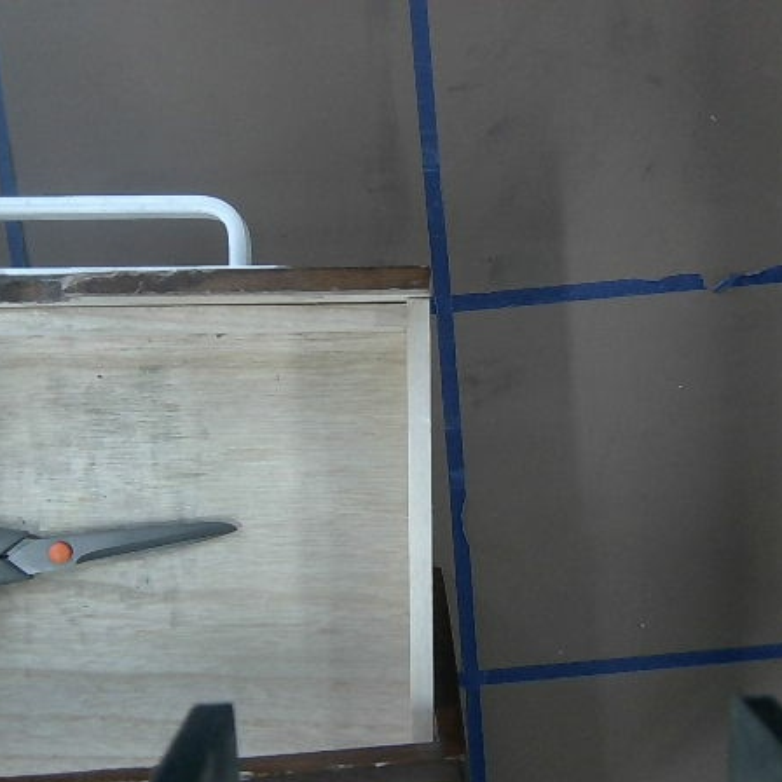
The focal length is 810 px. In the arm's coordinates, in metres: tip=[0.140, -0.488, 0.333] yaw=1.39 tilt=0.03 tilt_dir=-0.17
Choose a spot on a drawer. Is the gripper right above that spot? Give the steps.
Drawer: pixel (292, 456)
Spot straight below the gripper: (438, 450)
Gap right in the picture ~ -0.069 m
Gap up in the picture ~ 0.018 m
Picture right, in the arm's axes = (cos(yaw), sin(yaw)) = (cos(1.39), sin(1.39)) = (0.180, 0.984)
Picture up, in the arm's axes = (-sin(yaw), cos(yaw)) = (-0.984, 0.180)
Move = gap right * picture right + gap up * picture up = -0.069 * (0.180, 0.984) + 0.018 * (-0.984, 0.180) = (-0.030, -0.065) m
New position = tip + move = (0.140, -0.488) + (-0.030, -0.065) = (0.110, -0.553) m
Length of the move = sqrt((-0.030)**2 + (-0.065)**2) = 0.072 m
Lined up (within 0.02 m)? 0.072 >= 0.02, so no
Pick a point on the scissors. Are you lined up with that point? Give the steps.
Scissors: pixel (30, 555)
Spot straight below the gripper: (438, 450)
Gap right in the picture ~ -0.189 m
Gap up in the picture ~ -0.024 m
Picture right, in the arm's axes = (cos(yaw), sin(yaw)) = (cos(1.39), sin(1.39)) = (0.180, 0.984)
Picture up, in the arm's axes = (-sin(yaw), cos(yaw)) = (-0.984, 0.180)
Move = gap right * picture right + gap up * picture up = -0.189 * (0.180, 0.984) + (-0.024) * (-0.984, 0.180) = (-0.010, -0.190) m
New position = tip + move = (0.140, -0.488) + (-0.010, -0.190) = (0.130, -0.678) m
Length of the move = sqrt((-0.010)**2 + (-0.190)**2) = 0.190 m
Lined up (within 0.02 m)? 0.190 >= 0.02, so no
